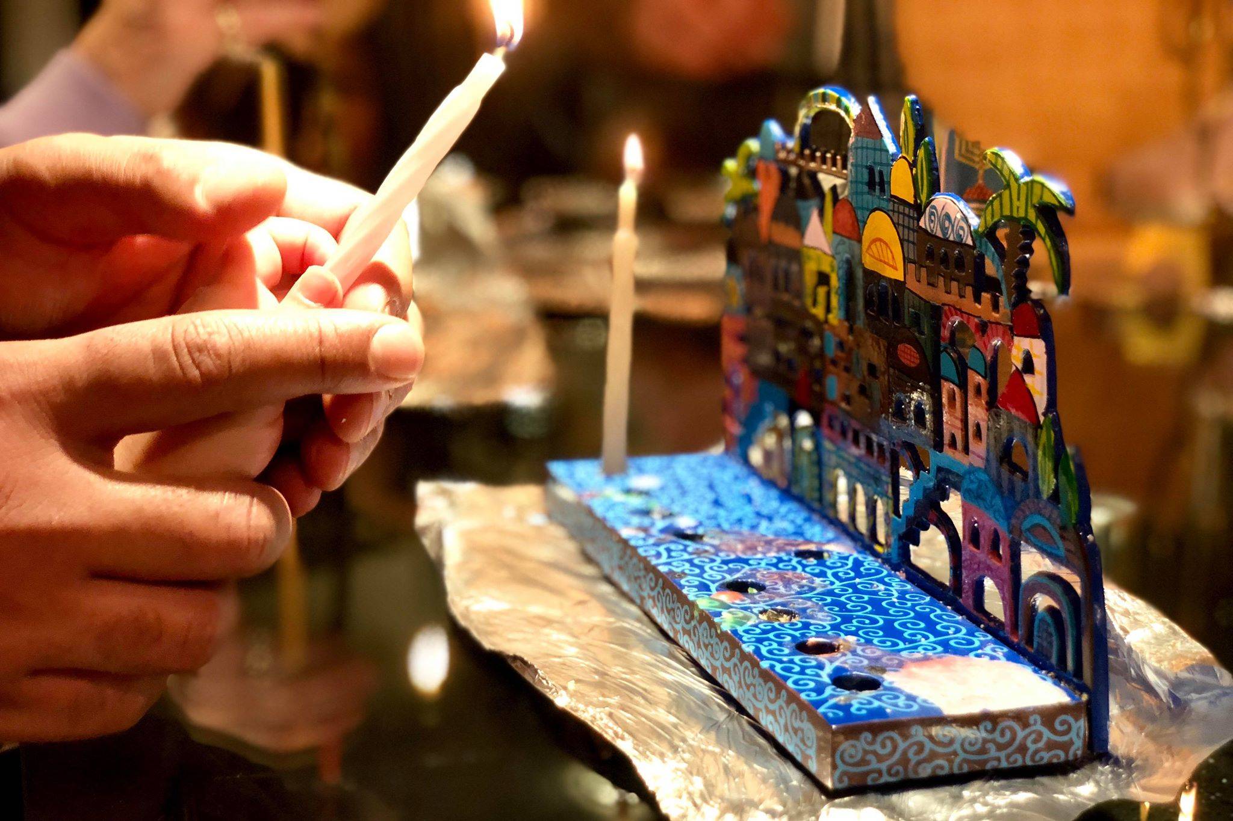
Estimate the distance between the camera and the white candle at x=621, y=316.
The depth is 57.1 cm.
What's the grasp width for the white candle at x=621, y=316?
I'd estimate 0.7 cm.
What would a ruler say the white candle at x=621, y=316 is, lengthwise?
About 10.1 cm.
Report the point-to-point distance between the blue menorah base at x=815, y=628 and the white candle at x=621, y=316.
Somewhere around 15.9 cm.
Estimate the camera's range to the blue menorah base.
44.0 cm, roughly.
